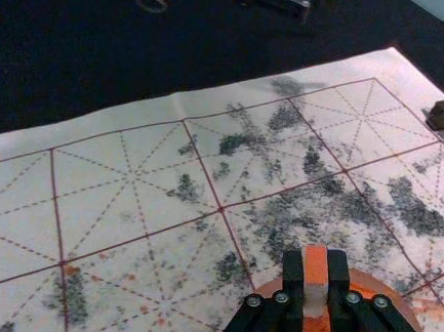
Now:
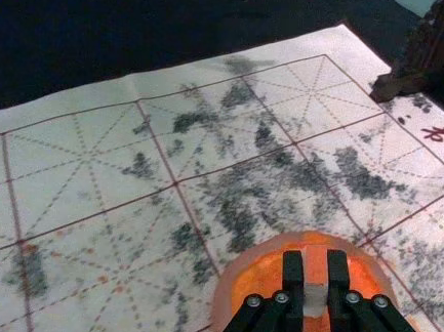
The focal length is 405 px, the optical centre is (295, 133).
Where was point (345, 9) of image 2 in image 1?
[396, 32]
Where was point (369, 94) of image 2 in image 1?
[424, 122]
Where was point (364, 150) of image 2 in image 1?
[419, 181]
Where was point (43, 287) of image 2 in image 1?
[83, 314]
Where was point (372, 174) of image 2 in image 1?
[429, 208]
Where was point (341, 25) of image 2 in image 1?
[391, 48]
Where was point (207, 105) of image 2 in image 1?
[254, 126]
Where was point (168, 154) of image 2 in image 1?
[214, 177]
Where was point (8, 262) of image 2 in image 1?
[50, 285]
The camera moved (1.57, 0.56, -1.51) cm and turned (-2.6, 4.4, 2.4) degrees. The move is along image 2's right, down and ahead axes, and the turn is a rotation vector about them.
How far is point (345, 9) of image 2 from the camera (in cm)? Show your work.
Same point in image 1: (396, 32)
Lens distortion: small
Without the rotation = (396, 32) rotated by (2.6, -4.4, -2.4) degrees = (360, 10)
Parallax in x = 360 − 345 = 15 px
Pixels from centre = 360 − 295 = 65 px
Depth = (focal length × move right − pixels from centre × move ahead) / parallax = (405 × 1.57 − 65 × (-1.51)) / 15 = (635.85 − (-98.15)) / 15 = 734 / 15 = 48.9 cm
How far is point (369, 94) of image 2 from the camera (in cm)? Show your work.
Same point in image 1: (424, 122)
Lens distortion: small
Without the rotation = (424, 122) rotated by (2.6, -4.4, -2.4) degrees = (390, 99)
Parallax in x = 390 − 369 = 21 px
Pixels from centre = 390 − 295 = 95 px
Depth = (focal length × move right − pixels from centre × move ahead) / parallax = (405 × 1.57 − 95 × (-1.51)) / 21 = (635.85 − (-143.45)) / 21 = 779.3 / 21 = 37.1 cm
